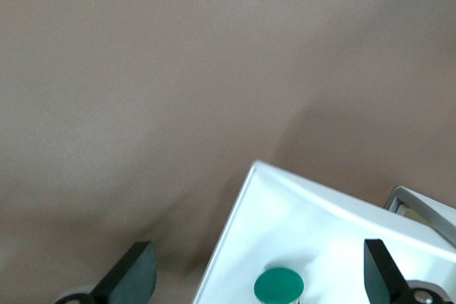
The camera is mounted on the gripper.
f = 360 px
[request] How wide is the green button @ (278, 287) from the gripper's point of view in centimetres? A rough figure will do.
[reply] The green button @ (278, 287): about 3 cm.
